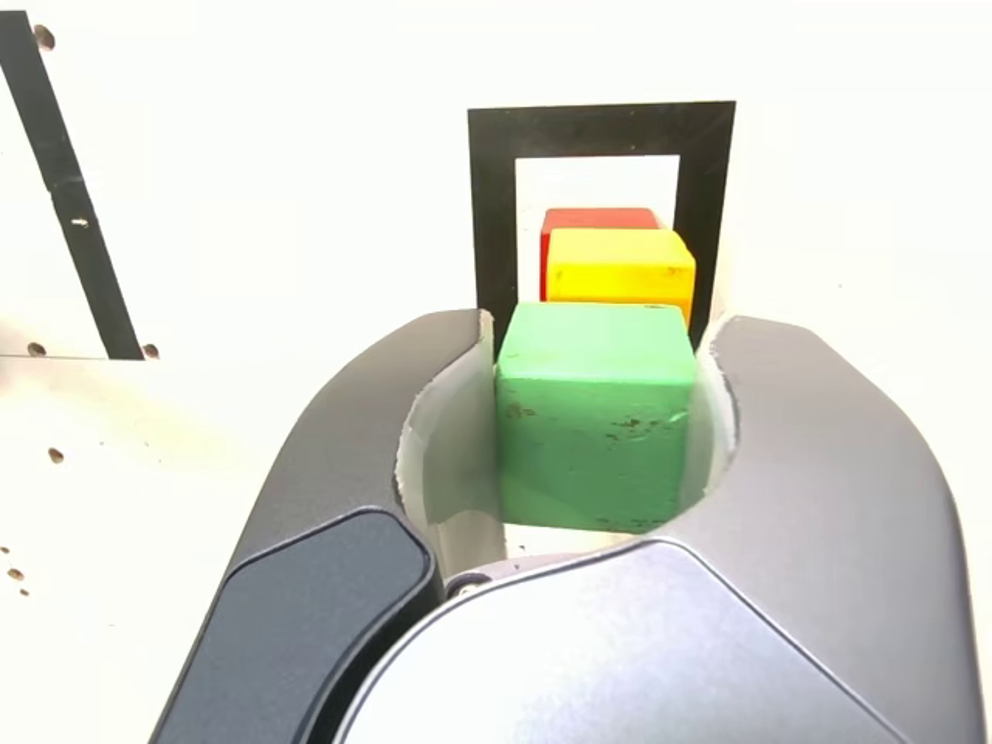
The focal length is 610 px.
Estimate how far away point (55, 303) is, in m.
0.291
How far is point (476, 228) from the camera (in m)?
0.249
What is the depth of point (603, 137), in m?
0.227
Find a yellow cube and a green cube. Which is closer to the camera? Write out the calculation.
Yellow cube: at (620, 272), depth ≈ 16.8 cm
Green cube: at (591, 414), depth ≈ 11.3 cm
Compare the depths: 11.3 < 16.8
Answer: green cube
